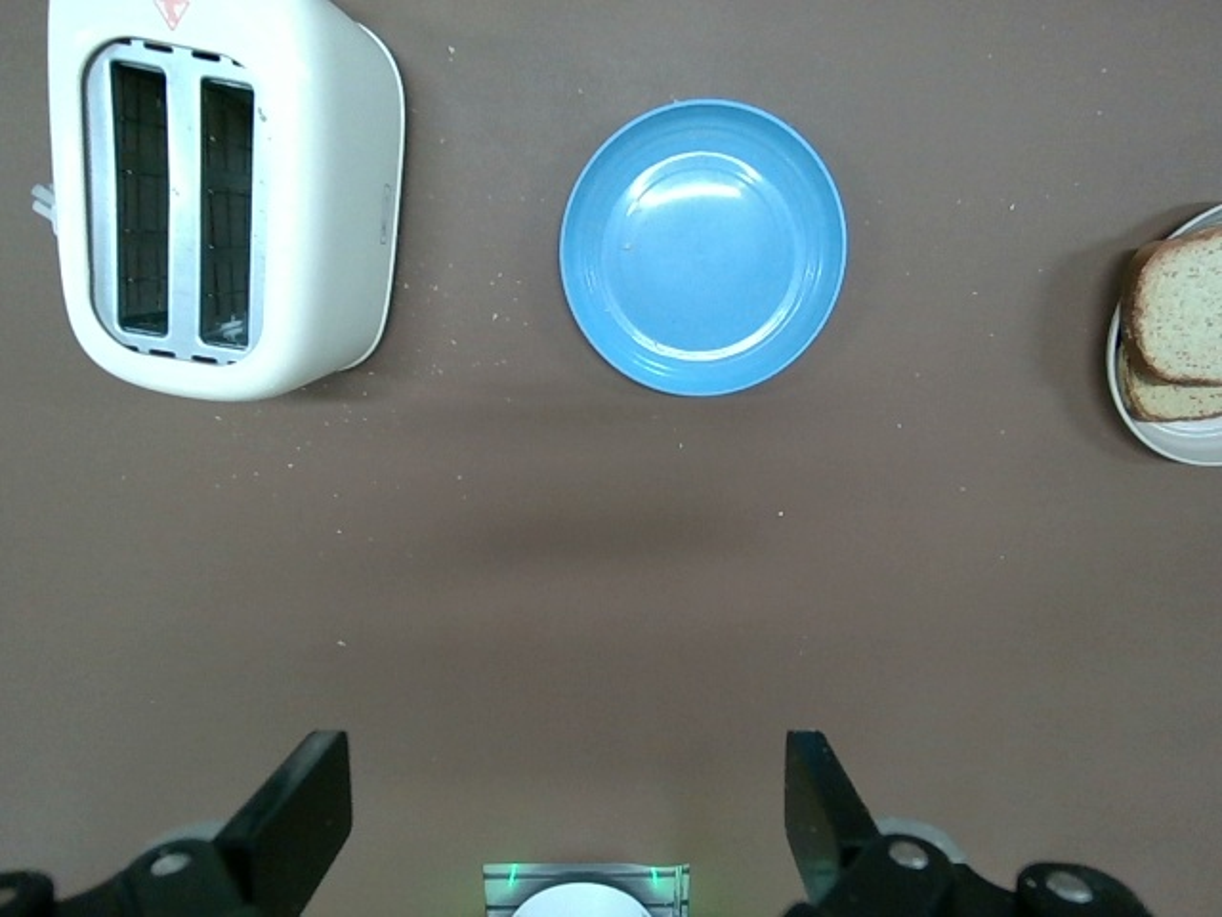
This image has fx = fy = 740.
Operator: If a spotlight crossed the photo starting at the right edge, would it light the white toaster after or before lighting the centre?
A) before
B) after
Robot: B)
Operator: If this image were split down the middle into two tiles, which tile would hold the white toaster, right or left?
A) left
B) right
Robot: A)
